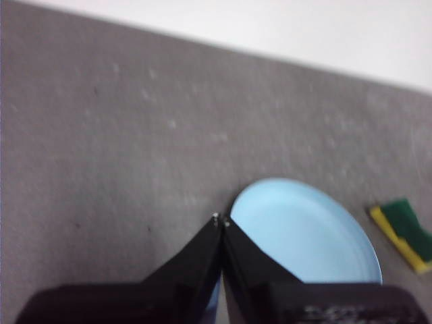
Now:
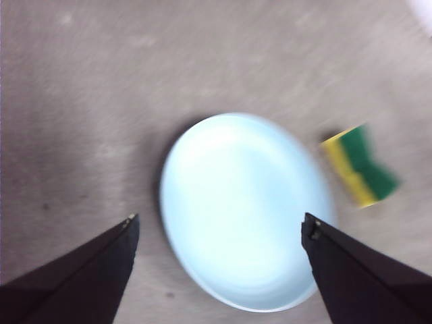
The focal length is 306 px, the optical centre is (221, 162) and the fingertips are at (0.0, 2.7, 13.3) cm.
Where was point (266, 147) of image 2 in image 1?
[314, 208]
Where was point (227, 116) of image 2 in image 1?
[280, 181]
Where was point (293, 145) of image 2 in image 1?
[338, 207]
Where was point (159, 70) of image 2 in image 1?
[230, 154]
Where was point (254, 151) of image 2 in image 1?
[303, 210]
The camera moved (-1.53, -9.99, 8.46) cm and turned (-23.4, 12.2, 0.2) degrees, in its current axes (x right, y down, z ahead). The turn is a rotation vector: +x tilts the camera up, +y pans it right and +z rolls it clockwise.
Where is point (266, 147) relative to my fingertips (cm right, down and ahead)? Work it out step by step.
Match in image 1: (314, 208)
Lens distortion: small
Without the rotation = (314, 208) rotated by (23.4, -12.2, -0.2) degrees = (247, 81)
Shift in y = 81 - 147 = -66 px
Pixels from centre = 81 - 162 = -81 px
Depth = (focal length · move down - pixels from centre · move ahead) / shift = (306 · (-9.99) - (-81) · 8.46) / (-66) = (-3056.94 - (-685.26)) / (-66) = -2371.68 / (-66) = 35.9 cm
Right of the camera = (x - centre x) · depth / focal length = (266 - 221) · 35.9 / 306 = 5.3 cm
Down from the camera = (y - centre y) · depth / focal length = (147 - 162) · 35.9 / 306 = -1.8 cm
Offset = (right, down, depth) - fingertips = (5.3, -1.8, 35.9) - (0.0, 2.7, 13.3) = (5.3, -4.5, 22.6) cm
Is that point where the fingertips would close? no
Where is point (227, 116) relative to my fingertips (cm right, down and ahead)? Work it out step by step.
Match in image 1: (280, 181)
Lens distortion: small
Without the rotation = (280, 181) rotated by (23.4, -12.2, -0.2) degrees = (215, 52)
Shift in y = 52 - 116 = -64 px
Pixels from centre = 52 - 162 = -110 px
Depth = (focal length · move down - pixels from centre · move ahead) / shift = (306 · (-9.99) - (-110) · 8.46) / (-64) = (-3056.94 - (-930.6)) / (-64) = -2126.34 / (-64) = 33.2 cm
Right of the camera = (x - centre x) · depth / focal length = (227 - 221) · 33.2 / 306 = 0.7 cm
Down from the camera = (y - centre y) · depth / focal length = (116 - 162) · 33.2 / 306 = -5.0 cm
Offset = (right, down, depth) - fingertips = (0.7, -5.0, 33.2) - (0.0, 2.7, 13.3) = (0.7, -7.7, 19.9) cm
Is that point where the fingertips would close? no
